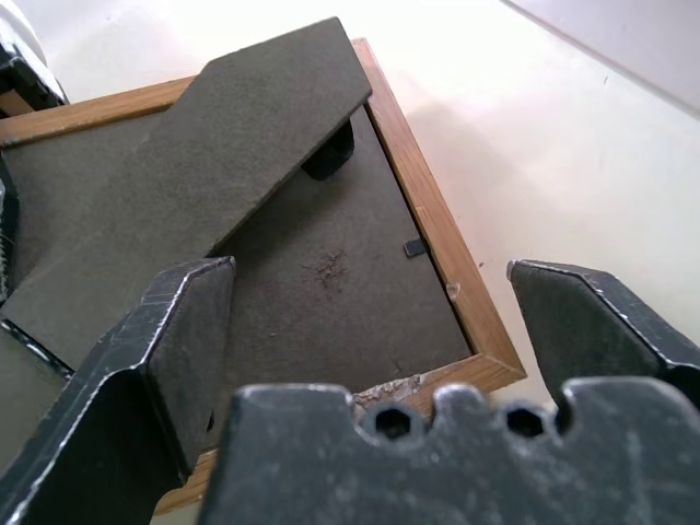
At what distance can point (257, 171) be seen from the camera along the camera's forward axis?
117 mm

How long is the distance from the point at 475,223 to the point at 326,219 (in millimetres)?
60

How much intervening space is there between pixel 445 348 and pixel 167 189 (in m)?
0.085

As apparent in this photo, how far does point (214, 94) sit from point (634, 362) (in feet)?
0.389

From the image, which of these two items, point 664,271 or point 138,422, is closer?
point 138,422

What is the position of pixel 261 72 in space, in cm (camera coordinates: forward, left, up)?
(12.6, 2.4, 5.5)

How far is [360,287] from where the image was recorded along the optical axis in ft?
0.380

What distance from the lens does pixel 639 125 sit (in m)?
0.159

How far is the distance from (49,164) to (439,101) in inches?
5.82

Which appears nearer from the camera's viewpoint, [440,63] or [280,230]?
[280,230]

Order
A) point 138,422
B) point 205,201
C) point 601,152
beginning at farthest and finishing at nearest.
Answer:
point 601,152 > point 205,201 > point 138,422

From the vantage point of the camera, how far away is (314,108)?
0.403ft

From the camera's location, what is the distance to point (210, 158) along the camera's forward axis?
11.8cm

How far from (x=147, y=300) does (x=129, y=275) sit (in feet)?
0.151

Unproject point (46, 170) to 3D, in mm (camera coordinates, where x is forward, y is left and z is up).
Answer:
(129, 90, 28)

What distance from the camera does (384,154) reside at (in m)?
0.140

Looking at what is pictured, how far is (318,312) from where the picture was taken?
0.114 meters

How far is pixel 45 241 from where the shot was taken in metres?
0.121

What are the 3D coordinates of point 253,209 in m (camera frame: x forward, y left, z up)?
(0.115, 0.024, 0.014)

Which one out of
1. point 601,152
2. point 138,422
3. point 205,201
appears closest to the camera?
point 138,422

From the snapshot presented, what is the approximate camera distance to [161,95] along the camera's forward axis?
140mm

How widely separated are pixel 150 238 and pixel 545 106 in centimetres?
15.5

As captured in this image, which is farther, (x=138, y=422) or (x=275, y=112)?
(x=275, y=112)
